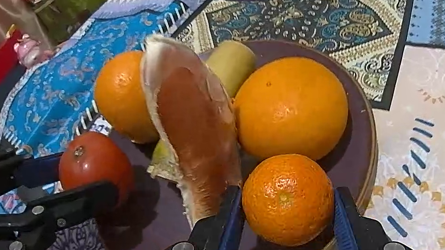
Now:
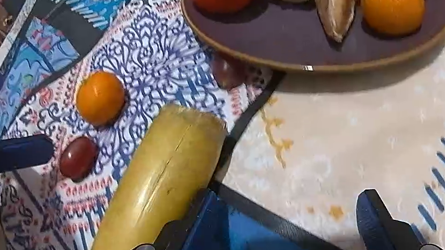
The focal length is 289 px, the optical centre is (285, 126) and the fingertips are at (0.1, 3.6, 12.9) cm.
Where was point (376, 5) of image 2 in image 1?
[257, 210]
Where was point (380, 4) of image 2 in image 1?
[260, 210]
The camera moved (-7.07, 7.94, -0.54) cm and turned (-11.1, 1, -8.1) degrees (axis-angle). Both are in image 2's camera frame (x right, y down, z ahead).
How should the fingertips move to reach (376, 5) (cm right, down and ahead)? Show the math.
Same point in image 1: (257, 210)
Lens distortion: too large to triangulate
Depth: about 13.9 cm
Right of the camera: about 4.9 cm
Down from the camera: about -6.4 cm
Offset = (right, down, depth) - fingertips = (4.9, -6.4, 13.9) - (0.1, 3.6, 12.9) = (4.8, -10.0, 1.0) cm
Between the fingers? no
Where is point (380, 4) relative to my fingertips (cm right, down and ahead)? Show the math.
Same point in image 1: (260, 210)
Lens distortion: too large to triangulate
Depth: about 13.8 cm
Right of the camera: about 5.1 cm
Down from the camera: about -6.5 cm
Offset = (right, down, depth) - fingertips = (5.1, -6.5, 13.8) - (0.1, 3.6, 12.9) = (5.0, -10.1, 0.9) cm
Between the fingers? no
